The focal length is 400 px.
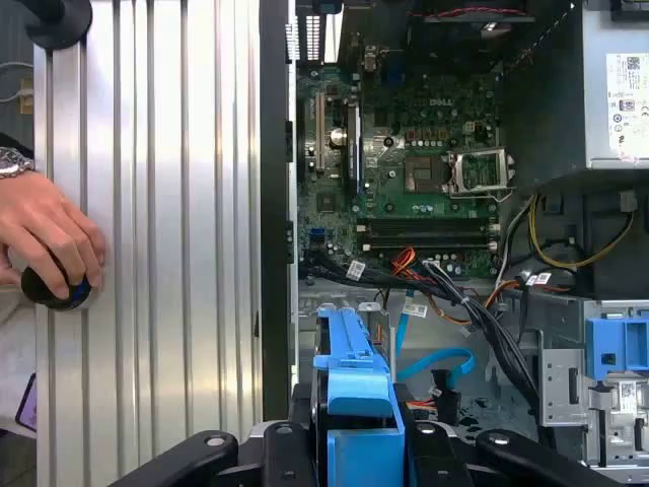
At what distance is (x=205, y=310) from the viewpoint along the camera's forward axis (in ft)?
1.542

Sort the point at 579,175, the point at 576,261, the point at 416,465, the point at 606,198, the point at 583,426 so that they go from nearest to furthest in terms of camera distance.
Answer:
the point at 416,465, the point at 583,426, the point at 579,175, the point at 606,198, the point at 576,261

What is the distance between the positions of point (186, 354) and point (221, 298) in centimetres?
7.8

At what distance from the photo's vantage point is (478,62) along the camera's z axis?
0.406 metres

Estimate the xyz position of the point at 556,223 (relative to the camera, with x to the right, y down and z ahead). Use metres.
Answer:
(0.276, -0.029, 0.471)

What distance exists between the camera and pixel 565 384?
313mm

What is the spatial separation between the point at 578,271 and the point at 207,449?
18.37 inches

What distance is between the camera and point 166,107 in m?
0.474

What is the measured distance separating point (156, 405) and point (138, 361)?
2.19 inches

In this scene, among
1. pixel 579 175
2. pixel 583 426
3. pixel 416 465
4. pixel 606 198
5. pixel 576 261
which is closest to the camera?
pixel 416 465

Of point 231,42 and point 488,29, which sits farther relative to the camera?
point 231,42

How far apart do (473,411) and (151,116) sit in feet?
1.652

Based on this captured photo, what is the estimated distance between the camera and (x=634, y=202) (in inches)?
15.37

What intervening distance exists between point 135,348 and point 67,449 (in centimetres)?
14.2

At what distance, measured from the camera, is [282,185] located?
0.298 metres

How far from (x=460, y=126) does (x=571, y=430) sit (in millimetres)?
323

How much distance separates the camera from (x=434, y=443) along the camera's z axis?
0.104 meters

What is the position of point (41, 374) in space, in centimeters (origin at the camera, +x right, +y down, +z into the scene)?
(-32.8, 14.8, 46.5)

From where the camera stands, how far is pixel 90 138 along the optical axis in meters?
0.470

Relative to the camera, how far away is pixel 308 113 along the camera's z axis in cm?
45.5

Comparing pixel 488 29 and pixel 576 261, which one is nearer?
pixel 488 29

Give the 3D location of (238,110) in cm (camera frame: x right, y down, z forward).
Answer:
(-9.9, -16.4, 47.7)

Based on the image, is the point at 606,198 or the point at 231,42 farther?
the point at 231,42
